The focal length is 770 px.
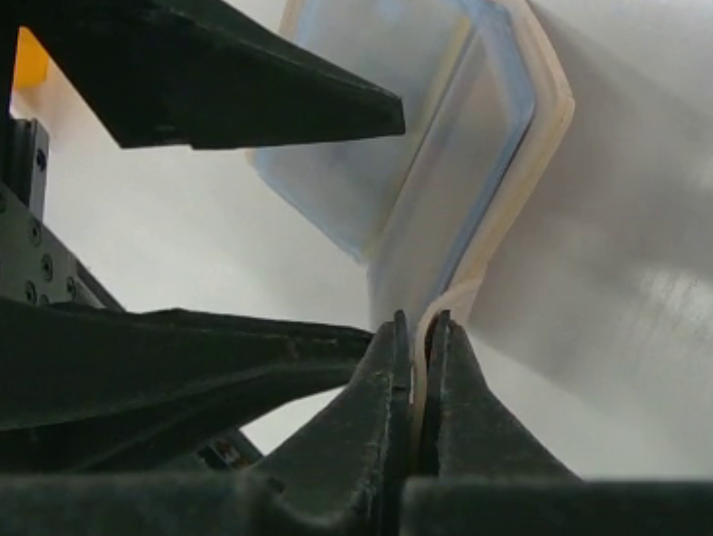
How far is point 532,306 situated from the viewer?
21.8 cm

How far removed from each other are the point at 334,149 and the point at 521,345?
0.287 ft

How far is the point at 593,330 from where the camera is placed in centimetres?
20.5

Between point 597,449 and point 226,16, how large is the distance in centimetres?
15.0

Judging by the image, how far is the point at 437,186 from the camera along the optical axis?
0.666 feet

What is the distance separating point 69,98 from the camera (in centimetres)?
38.8

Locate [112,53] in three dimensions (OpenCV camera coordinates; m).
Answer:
(-0.054, -0.048, 0.178)

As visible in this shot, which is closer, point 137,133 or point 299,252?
point 137,133

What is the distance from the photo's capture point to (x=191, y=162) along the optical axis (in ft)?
1.067

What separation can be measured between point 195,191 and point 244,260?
3.9cm

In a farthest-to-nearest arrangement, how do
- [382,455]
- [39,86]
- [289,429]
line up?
[39,86], [289,429], [382,455]

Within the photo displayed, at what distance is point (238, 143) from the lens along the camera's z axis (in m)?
0.213

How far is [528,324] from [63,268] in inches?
4.90

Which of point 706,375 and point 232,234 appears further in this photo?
point 232,234

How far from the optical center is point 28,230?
0.586 ft

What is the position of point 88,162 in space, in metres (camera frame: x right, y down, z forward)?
(-0.128, -0.051, 0.386)

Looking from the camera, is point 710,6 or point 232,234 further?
point 232,234

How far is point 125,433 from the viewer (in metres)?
0.167

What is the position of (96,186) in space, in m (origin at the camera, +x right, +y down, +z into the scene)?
(-0.123, -0.040, 0.385)

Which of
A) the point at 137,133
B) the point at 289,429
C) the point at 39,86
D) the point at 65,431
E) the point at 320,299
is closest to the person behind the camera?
the point at 65,431

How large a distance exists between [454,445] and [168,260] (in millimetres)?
281

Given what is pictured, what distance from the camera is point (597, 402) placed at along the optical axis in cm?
20.9
